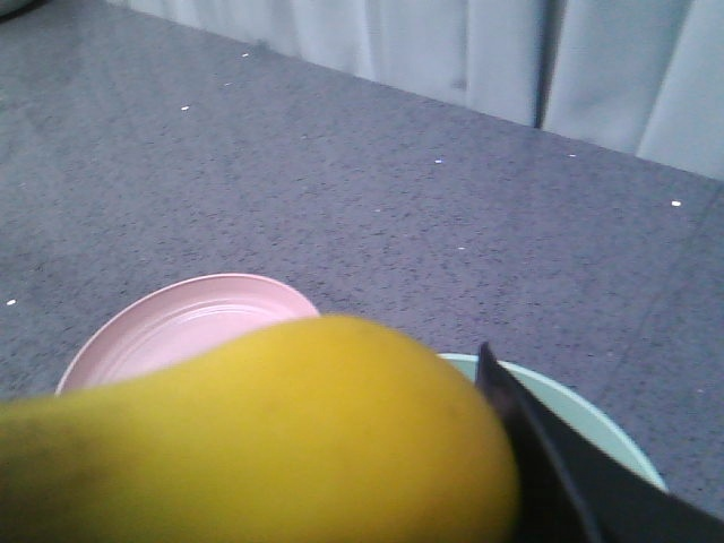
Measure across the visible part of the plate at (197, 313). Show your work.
Real size ~ 16.5 cm
Opposite edges: (75, 357), (288, 285)
Apparent size = sqrt((288 - 75)**2 + (357 - 285)**2) = 225 px
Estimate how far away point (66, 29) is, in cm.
94.1
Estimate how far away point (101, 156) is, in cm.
65.9
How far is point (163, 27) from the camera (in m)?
0.90
